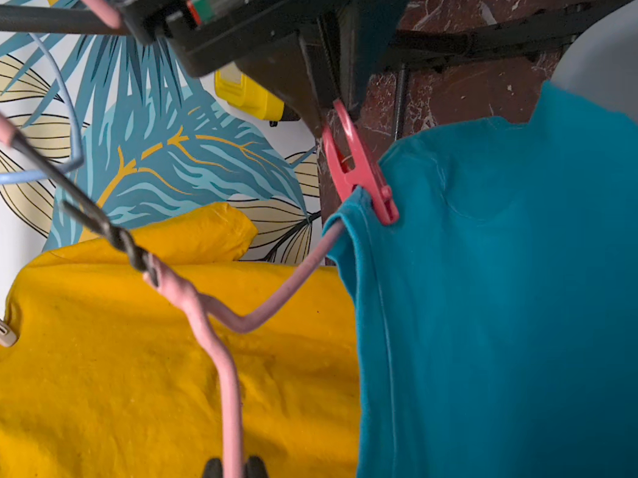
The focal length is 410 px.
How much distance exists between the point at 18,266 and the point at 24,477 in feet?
1.211

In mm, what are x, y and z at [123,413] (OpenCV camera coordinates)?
(-166, 139, 320)

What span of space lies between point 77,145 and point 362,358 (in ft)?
1.934

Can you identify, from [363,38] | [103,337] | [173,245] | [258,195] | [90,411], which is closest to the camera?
[363,38]

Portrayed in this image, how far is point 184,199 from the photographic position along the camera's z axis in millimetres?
644

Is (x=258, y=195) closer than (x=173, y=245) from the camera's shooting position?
No

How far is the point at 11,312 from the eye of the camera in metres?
0.335

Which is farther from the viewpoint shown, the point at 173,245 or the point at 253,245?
the point at 253,245

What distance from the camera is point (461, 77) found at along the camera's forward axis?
0.466 metres

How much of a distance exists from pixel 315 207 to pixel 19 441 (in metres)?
0.563

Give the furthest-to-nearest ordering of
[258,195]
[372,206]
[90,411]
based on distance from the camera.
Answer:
[258,195], [90,411], [372,206]

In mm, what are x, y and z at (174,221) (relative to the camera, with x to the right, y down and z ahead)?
(-167, -19, 447)

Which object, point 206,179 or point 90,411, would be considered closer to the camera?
point 90,411

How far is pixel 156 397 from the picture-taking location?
1.111ft

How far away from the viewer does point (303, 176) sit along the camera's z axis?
0.744 m

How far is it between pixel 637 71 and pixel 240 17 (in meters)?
0.252

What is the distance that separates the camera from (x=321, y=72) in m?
0.144

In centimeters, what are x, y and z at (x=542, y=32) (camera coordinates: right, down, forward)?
(16.9, -15.3, 36.8)

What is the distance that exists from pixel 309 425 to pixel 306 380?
4.5cm

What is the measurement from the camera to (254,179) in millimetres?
701

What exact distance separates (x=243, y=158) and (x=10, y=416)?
0.500m

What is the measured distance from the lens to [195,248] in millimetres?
445

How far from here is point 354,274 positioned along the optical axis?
0.157 meters
